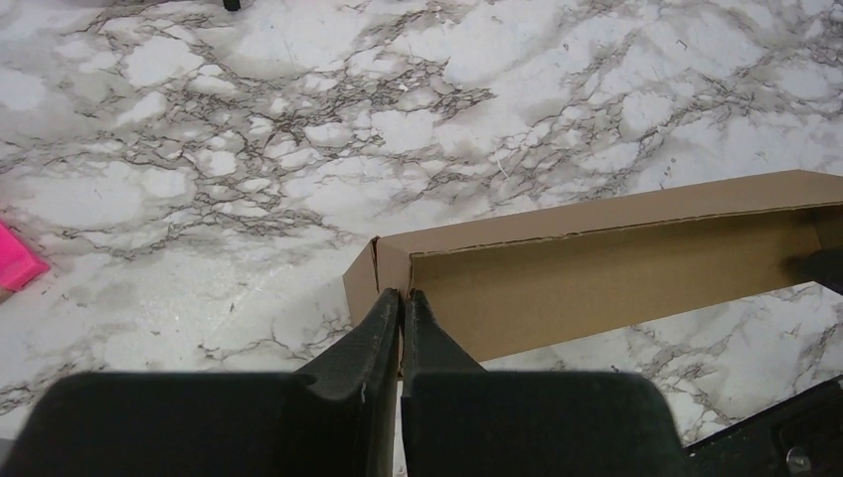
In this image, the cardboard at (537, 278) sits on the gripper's right.
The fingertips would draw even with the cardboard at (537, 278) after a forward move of 3 centimetres.
